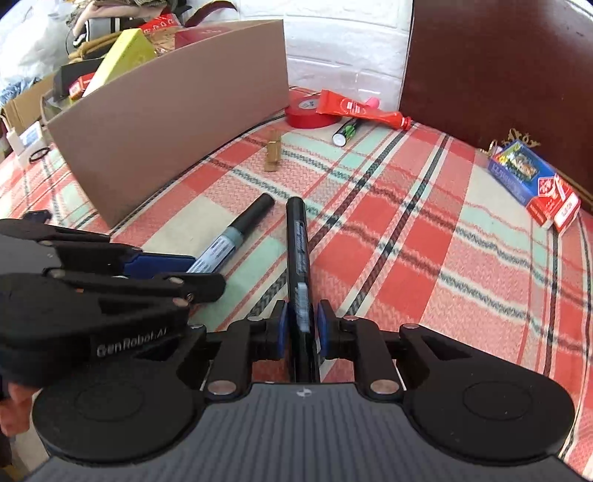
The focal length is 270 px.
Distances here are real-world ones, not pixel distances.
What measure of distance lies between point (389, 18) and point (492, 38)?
14.4 centimetres

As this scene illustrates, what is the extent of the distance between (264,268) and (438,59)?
1.069 ft

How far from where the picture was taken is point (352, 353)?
9.4cm

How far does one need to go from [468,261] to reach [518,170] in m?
0.135

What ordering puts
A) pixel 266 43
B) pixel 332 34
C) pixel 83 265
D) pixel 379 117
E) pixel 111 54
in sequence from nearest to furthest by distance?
1. pixel 83 265
2. pixel 111 54
3. pixel 266 43
4. pixel 379 117
5. pixel 332 34

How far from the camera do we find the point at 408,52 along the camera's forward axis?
0.284 meters

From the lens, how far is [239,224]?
0.638 feet

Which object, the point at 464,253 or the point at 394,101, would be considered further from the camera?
the point at 394,101

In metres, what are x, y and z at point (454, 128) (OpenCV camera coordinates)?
(0.202, -0.151, 0.314)

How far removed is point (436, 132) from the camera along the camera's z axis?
12.21 inches

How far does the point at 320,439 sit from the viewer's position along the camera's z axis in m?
0.042

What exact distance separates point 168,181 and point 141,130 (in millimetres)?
63

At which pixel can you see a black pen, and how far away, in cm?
(297,237), 18.2 cm

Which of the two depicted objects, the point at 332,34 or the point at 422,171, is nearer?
the point at 422,171

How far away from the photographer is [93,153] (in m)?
0.163

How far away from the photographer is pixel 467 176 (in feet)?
0.802

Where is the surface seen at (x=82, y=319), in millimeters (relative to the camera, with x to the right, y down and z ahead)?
(-69, 25, 63)

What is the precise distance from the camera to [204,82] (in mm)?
214
